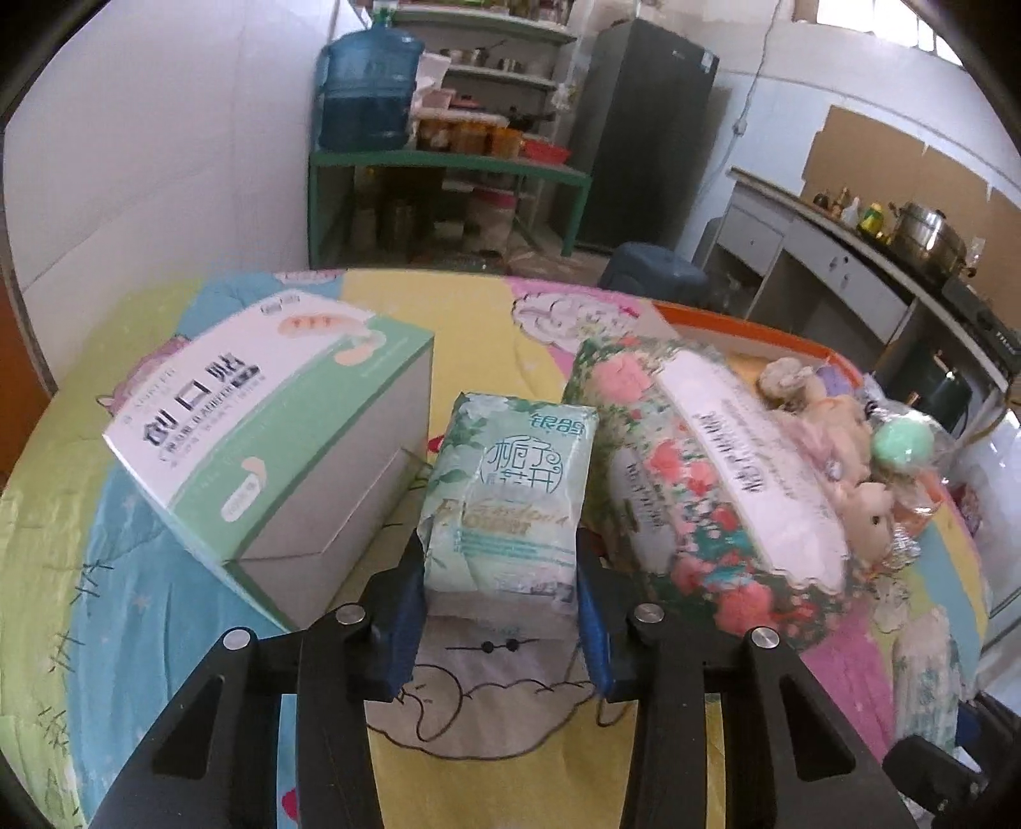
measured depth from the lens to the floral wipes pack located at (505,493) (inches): 4.2
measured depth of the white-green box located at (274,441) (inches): 3.0
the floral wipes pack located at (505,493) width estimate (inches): 1.7
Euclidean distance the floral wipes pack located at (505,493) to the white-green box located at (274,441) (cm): 6.1
